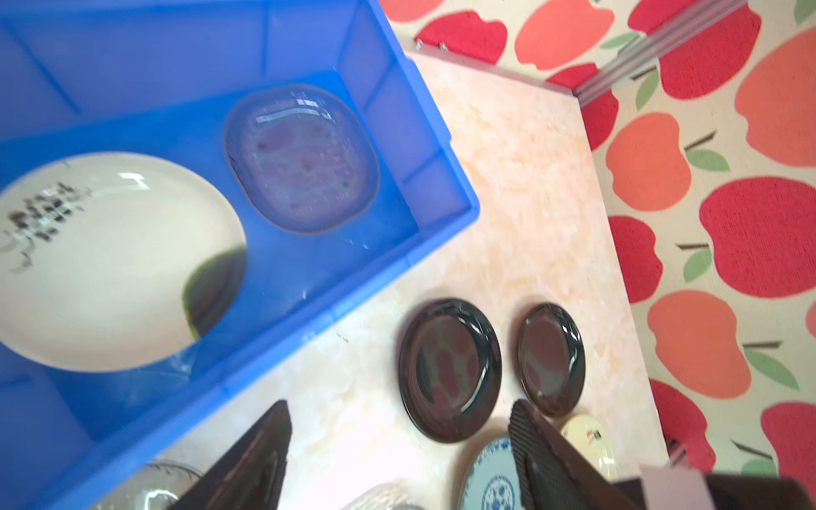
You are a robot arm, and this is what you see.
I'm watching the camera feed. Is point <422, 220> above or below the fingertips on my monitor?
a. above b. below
a
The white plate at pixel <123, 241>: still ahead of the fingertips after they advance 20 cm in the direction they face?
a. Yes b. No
b
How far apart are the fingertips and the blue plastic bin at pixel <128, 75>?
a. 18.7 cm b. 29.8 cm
b
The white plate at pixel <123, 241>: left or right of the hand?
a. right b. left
b
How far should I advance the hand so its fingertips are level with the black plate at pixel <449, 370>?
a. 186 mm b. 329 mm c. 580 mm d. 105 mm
a
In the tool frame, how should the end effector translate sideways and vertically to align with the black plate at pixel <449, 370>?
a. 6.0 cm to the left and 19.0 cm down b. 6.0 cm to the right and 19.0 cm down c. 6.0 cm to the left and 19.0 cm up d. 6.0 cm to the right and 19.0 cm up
b
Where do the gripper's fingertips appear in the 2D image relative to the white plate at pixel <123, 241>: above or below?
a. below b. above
a
